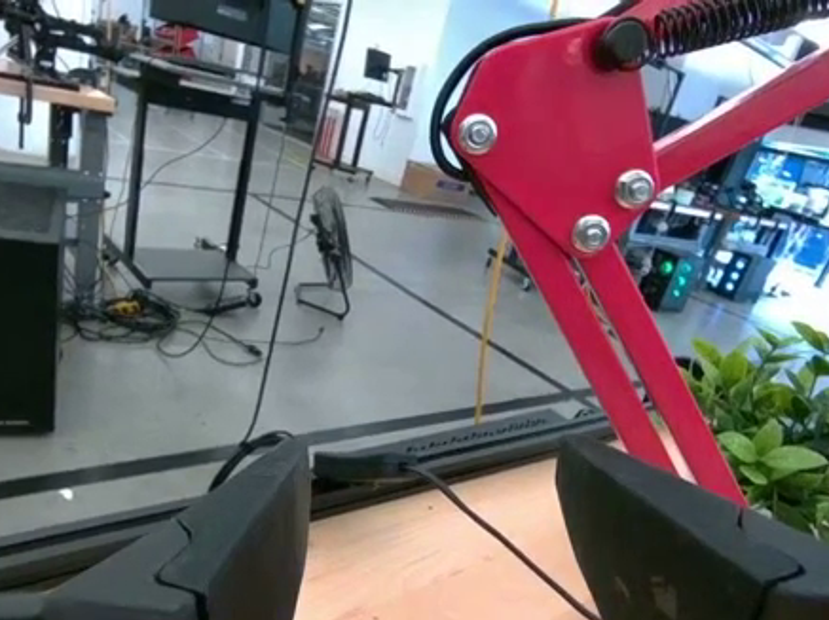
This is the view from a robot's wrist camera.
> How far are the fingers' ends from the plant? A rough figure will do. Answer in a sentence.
It measures 0.32 m.
